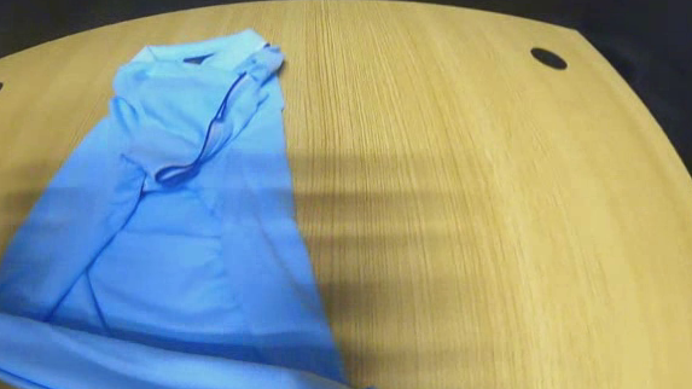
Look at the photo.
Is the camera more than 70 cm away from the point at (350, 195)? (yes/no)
No.
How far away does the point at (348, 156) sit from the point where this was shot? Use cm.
Approx. 33 cm.
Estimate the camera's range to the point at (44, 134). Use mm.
Approx. 344 mm.
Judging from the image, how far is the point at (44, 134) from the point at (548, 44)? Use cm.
Approx. 72 cm.
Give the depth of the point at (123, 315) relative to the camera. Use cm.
Approx. 22 cm.
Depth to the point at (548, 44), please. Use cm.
Approx. 52 cm.
